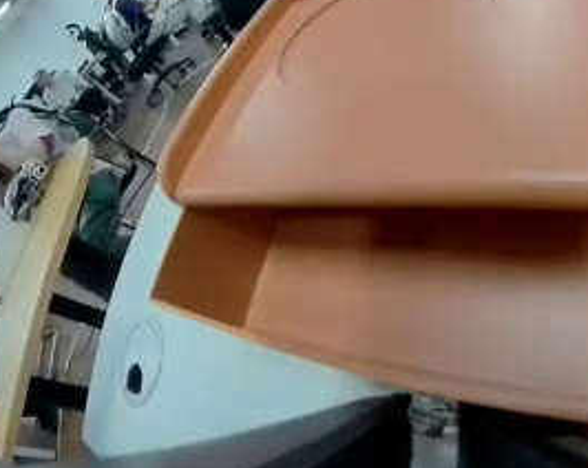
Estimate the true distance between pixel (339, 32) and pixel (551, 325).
Straight line: 16.2 centimetres.
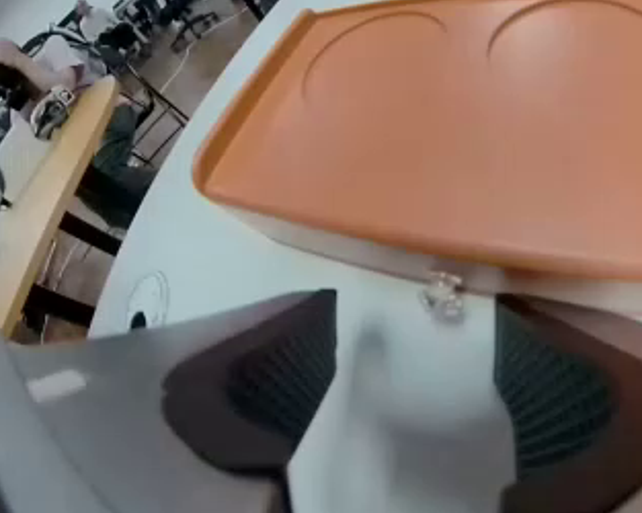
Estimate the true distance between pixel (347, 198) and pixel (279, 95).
Straight line: 6.8 centimetres.
